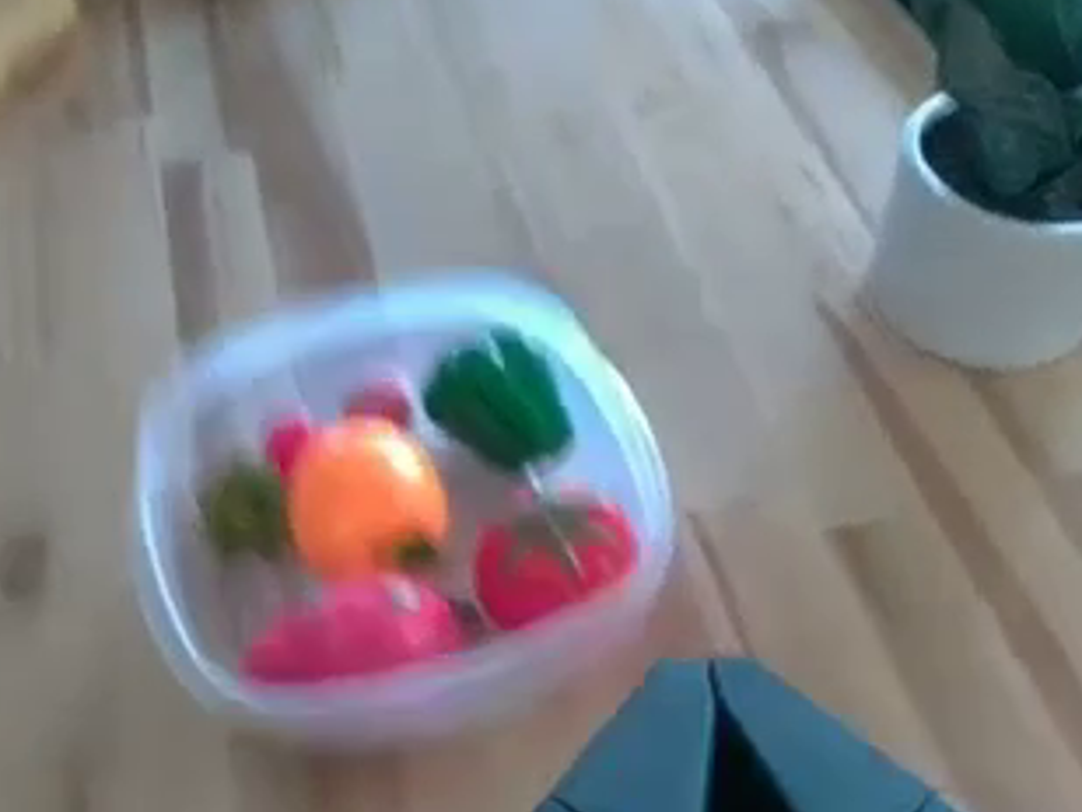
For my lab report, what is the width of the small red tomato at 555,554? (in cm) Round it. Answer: 3 centimetres.
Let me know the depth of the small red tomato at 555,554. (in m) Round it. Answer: 0.38 metres.
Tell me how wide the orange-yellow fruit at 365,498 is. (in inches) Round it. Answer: 2 inches.
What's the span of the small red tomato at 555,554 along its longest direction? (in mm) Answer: 57 millimetres.
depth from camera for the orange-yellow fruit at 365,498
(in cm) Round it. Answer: 38 centimetres.
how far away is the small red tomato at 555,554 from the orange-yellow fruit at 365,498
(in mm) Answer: 68 millimetres.
